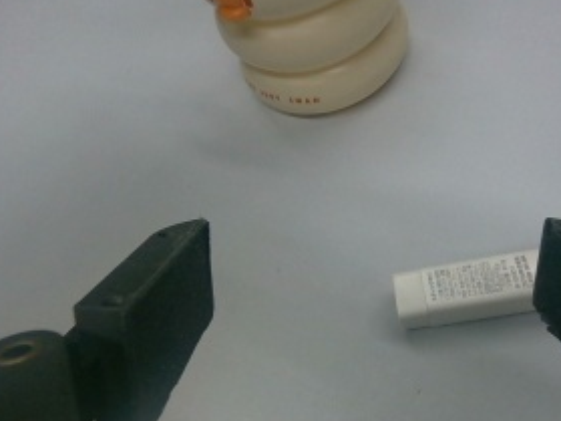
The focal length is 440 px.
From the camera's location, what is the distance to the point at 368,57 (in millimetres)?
226

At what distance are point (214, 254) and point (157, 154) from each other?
0.090 meters

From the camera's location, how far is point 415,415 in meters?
0.162

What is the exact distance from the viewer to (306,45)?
20.9 cm

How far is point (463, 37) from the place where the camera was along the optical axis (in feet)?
0.826

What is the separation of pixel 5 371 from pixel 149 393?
0.021m

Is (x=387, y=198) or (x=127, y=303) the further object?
(x=387, y=198)

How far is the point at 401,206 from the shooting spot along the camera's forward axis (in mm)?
209

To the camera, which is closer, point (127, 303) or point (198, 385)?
point (127, 303)

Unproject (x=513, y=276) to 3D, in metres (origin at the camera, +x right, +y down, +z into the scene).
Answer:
(0.087, 0.025, 0.153)

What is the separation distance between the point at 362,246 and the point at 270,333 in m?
0.058

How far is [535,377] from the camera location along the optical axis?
15.3cm

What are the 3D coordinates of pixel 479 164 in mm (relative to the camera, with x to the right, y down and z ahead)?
(98, -23, 206)

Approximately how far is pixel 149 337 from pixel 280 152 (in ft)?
0.622

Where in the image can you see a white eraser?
[465,285]

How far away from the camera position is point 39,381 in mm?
59

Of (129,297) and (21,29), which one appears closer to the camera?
(129,297)

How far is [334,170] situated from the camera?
23.4 cm
